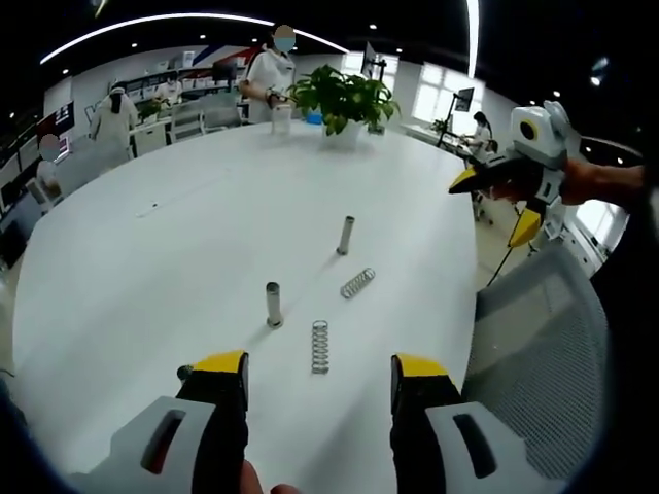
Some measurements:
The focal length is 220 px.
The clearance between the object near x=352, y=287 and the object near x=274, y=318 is 74 mm.
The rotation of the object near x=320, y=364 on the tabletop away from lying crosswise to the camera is 87 deg.
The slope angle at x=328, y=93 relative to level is 81 deg.
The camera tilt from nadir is 51 deg.
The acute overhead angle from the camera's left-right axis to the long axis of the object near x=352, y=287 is 47 deg.
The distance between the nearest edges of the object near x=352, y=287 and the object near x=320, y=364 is 42 mm.
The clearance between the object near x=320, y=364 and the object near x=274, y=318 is 30 mm.
